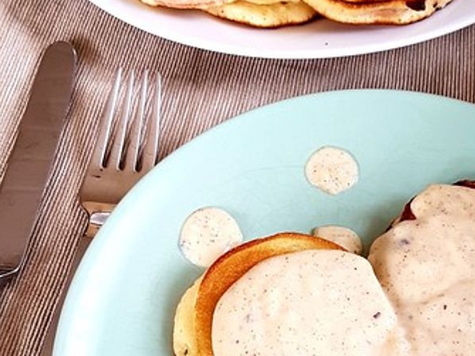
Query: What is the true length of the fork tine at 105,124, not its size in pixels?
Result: 4.7cm
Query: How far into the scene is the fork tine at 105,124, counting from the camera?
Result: 61.1cm
